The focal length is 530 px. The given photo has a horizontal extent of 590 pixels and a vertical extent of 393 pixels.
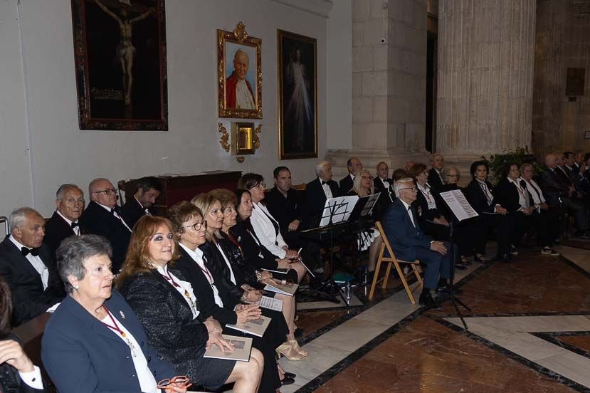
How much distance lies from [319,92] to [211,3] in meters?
3.06

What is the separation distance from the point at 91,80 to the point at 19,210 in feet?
9.51

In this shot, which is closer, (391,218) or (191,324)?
(191,324)

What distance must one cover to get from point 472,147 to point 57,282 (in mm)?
7365

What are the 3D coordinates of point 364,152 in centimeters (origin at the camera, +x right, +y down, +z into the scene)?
(136, -86, 1028)

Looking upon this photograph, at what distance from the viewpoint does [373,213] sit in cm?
734

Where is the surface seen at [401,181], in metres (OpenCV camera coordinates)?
(1.21, -0.16, 5.97)

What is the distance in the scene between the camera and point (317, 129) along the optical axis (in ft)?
34.2

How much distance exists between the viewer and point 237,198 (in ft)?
16.6

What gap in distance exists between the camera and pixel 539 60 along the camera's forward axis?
601 inches

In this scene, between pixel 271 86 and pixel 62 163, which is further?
pixel 271 86

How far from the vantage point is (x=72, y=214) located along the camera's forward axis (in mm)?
5040

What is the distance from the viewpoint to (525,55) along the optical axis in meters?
9.34

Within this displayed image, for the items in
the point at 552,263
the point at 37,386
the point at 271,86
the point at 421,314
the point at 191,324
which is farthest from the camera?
the point at 271,86

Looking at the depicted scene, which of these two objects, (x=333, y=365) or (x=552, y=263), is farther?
(x=552, y=263)

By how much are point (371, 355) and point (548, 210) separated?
17.4 ft

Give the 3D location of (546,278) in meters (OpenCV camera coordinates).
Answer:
(3.30, 1.07, 6.78)

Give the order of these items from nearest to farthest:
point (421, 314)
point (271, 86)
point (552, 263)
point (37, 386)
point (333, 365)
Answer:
1. point (37, 386)
2. point (333, 365)
3. point (421, 314)
4. point (552, 263)
5. point (271, 86)

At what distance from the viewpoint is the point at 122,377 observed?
241 centimetres

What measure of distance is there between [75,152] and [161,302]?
4140mm

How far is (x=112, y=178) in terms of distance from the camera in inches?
271

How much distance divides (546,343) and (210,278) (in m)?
3.08

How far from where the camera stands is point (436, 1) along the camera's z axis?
46.0ft
